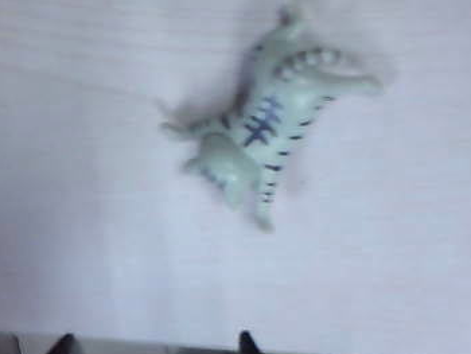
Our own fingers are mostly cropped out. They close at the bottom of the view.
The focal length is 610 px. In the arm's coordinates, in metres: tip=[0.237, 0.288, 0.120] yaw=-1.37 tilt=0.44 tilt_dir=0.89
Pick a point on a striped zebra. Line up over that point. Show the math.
Striped zebra: at (265, 125)
Where the gripper would land: (278, 173)
Gap right in the image ≈ -0.002 m
Gap up in the image ≈ 0.017 m
Image right, in the arm's axes = (cos(yaw), sin(yaw)) = (cos(-1.37), sin(-1.37)) = (0.199, -0.980)
Image up, in the arm's axes = (-sin(yaw), cos(yaw)) = (0.980, 0.199)
Move = gap right × image right + gap up × image up = -0.002 × (0.199, -0.980) + 0.017 × (0.980, 0.199) = (0.016, 0.005) m
Goal = tip + move = (0.237, 0.288) + (0.016, 0.005) = (0.253, 0.293) m
Length of the move = √(0.016² + 0.005²) = 0.017 m
Lined up already (within 0.02 m)? 0.017 < 0.02, so yes
